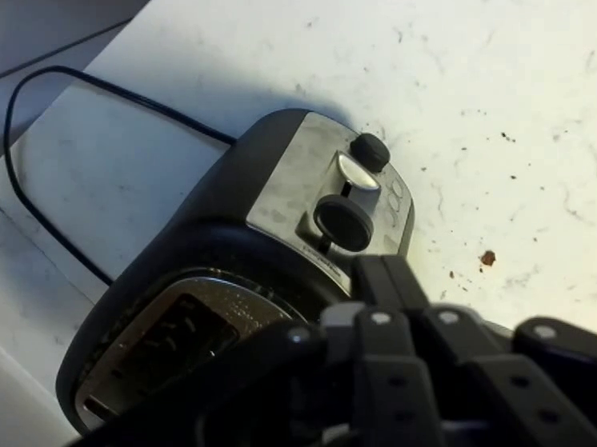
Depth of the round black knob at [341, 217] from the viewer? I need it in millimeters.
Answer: Approximately 318 millimeters.
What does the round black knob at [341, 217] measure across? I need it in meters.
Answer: Approximately 0.024 meters.
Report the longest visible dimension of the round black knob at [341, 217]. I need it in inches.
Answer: Approximately 1.4 inches.
